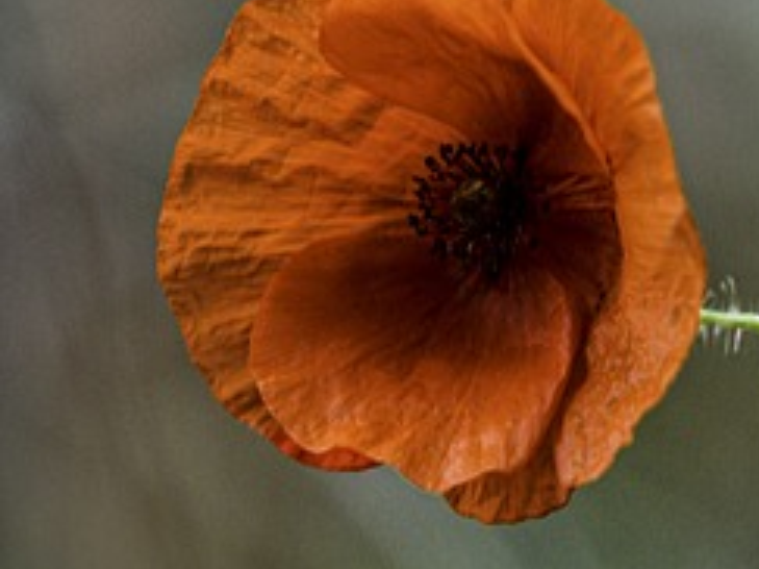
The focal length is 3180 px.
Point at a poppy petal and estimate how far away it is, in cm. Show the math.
Location: (410, 357)
Edges: (254, 329), (563, 386)
Size in the image = √((563 - 254)² + (386 - 329)²) = 314 px
Physical size ≈ 2.9 cm
Distance from the camera = focal length × physical size / size in the image = 3180 × 2.9 / 314 = 29.4 cm
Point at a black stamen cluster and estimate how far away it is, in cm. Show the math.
Location: (473, 204)
Edges: (473, 145), (479, 273)
Size in the image = √((479 - 473)² + (273 - 145)²) = 128 px
Physical size ≈ 1.2 cm
Distance from the camera = focal length × physical size / size in the image = 3180 × 1.2 / 128 = 29.8 cm
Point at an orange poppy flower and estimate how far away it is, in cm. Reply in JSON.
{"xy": [435, 217], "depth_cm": 29.8}
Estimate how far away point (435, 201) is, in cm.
29.8
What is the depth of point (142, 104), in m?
0.389
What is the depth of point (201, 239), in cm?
29.4
